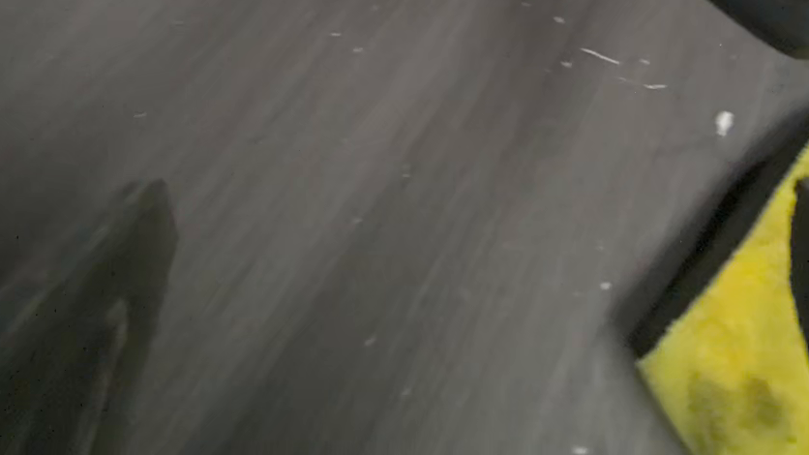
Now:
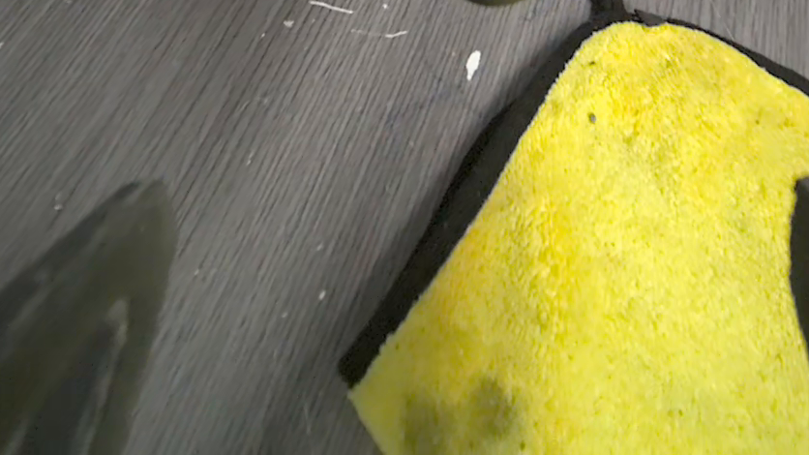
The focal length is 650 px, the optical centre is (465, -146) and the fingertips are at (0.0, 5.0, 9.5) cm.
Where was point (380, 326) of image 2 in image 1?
[665, 314]
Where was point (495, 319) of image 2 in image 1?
[762, 332]
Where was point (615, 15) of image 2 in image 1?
out of view
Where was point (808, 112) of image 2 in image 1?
out of view
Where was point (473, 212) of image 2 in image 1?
[738, 241]
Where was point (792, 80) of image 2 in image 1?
out of view
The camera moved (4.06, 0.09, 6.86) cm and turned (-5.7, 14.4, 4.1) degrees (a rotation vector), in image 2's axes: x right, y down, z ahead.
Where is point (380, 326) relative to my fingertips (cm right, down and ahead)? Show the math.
Match in image 1: (665, 314)
Lens distortion: small
Corrected for the turn = (665, 314) rotated by (5.7, -14.4, -4.1) degrees = (516, 197)
Parallax in x = 516 − 380 = 136 px
Pixels from centre = 516 − 465 = 51 px
Depth = (focal length × move right − pixels from centre × move ahead) ÷ parallax = (650 × 4.06 − 51 × 6.86) ÷ 136 = (2639 − 349.86) ÷ 136 = 2289.14 ÷ 136 = 16.8 cm
Right of the camera ≈ -2.2 cm
Down from the camera ≈ 11.5 cm
Offset = (right, down, depth) − fingertips = (-2.2, 11.5, 16.8) − (0.0, 5.0, 9.5) = (-2.2, 6.5, 7.3) cm
Between the fingers? no
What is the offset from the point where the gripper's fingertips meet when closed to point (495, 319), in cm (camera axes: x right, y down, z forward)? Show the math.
Match in image 1: (762, 332)
Lens distortion: small
Corrected for the turn = (762, 332) rotated by (5.7, -14.4, -4.1) degrees = (596, 193)
Parallax in y = 193 − 319 = -126 px
Pixels from centre = 193 − (-146) = 339 px
Depth = (focal length × move down − pixels from centre × move ahead) ÷ parallax = (650 × 0.09 − 339 × 6.86) ÷ (-126) = (58.5 − 2325.54) ÷ (-126) = -2267.04 ÷ (-126) = 18.0 cm
Right of the camera ≈ 0.8 cm
Down from the camera ≈ 12.1 cm
Offset = (right, down, depth) − fingertips = (0.8, 12.1, 18.0) − (0.0, 5.0, 9.5) = (0.8, 7.1, 8.5) cm
Between the fingers? no
